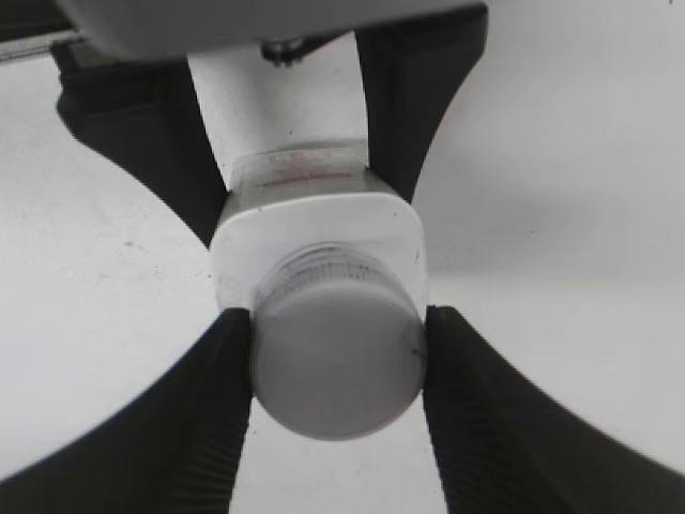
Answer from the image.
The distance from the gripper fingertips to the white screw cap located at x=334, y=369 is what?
~8 millimeters
